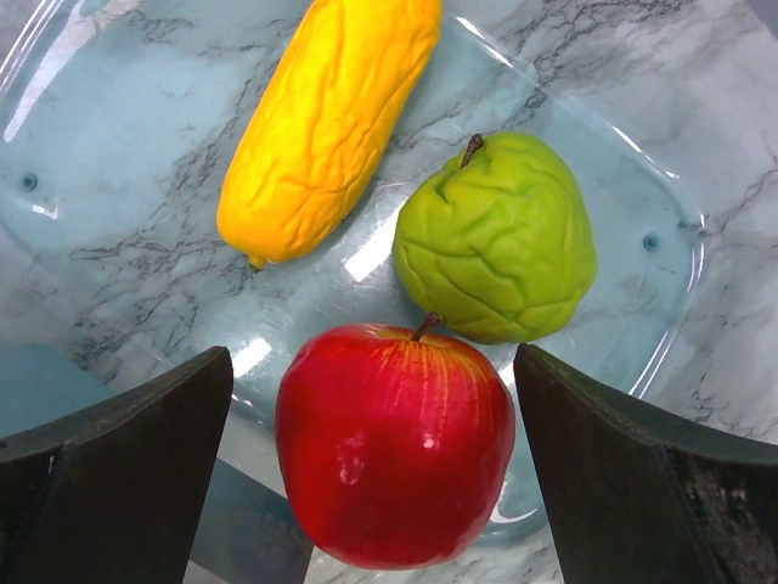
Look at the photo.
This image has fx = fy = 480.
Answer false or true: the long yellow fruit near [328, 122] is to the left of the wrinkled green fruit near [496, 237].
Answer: true
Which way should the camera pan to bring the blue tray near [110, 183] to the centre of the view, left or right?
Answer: left
